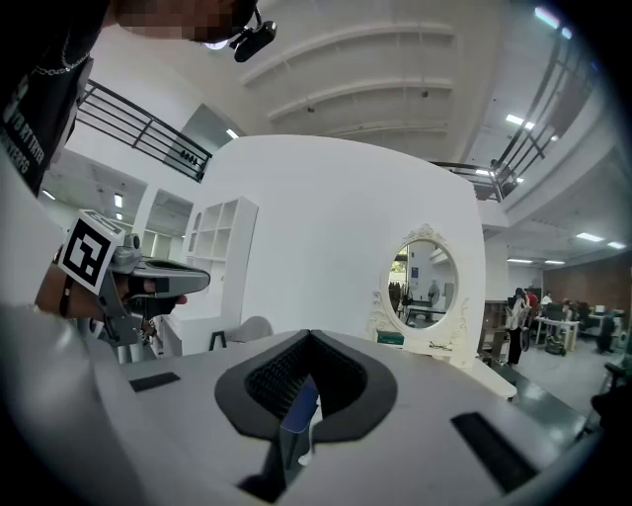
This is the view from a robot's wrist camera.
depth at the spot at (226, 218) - 54.2 in
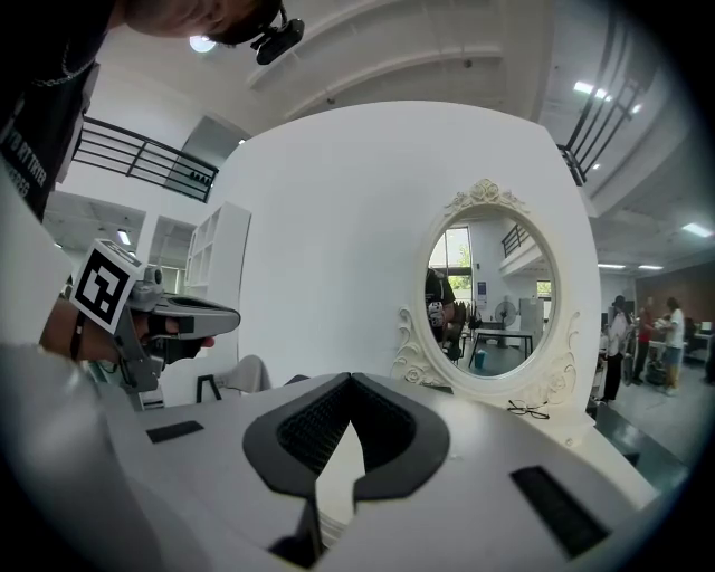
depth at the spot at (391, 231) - 25.4 in
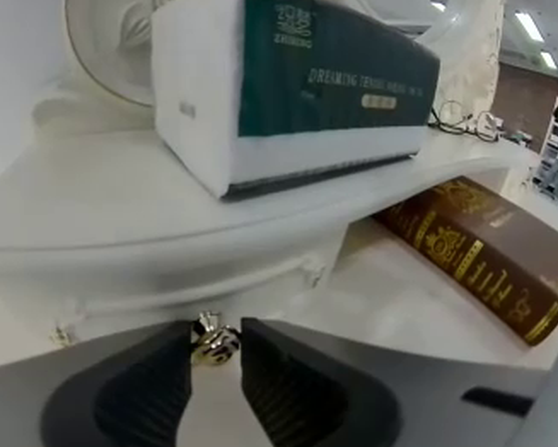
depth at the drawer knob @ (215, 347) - 3.9 in
